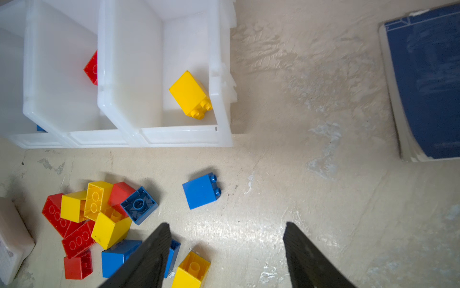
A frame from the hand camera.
<question>hey, quick one: which side does the red lego at (79,265) need to scoot toward to be centred horizontally in the picture?</question>
<answer>right</answer>
<question>is the stray blue brick at (139,205) to the right of the robot's gripper?</question>
<answer>No.</answer>
<question>Toward the yellow lego at (189,92): must the red lego at (79,265) shift left or right in the frame?</question>
<answer>right</answer>
<question>Does 0.09 m of forward motion undershoot the yellow lego at (189,92), in terms of where the gripper's fingertips end up?</question>
<answer>Yes.</answer>
<question>For the red lego at (79,265) to reach the yellow lego at (189,92), which vertical direction in the image does it need to move?</question>
<answer>up</answer>
